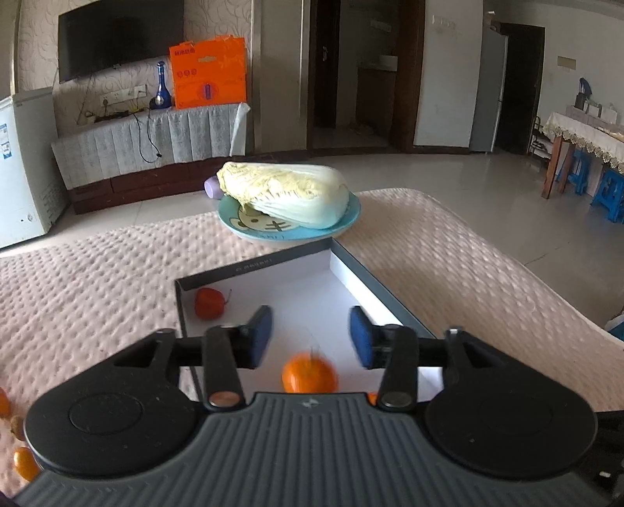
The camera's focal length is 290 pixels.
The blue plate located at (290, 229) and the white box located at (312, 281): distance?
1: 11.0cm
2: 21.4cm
1: 11.0cm
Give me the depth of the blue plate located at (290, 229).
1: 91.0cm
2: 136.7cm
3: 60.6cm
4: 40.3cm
4: 40.3cm
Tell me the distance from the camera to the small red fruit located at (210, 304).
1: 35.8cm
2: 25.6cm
2: 25.6cm
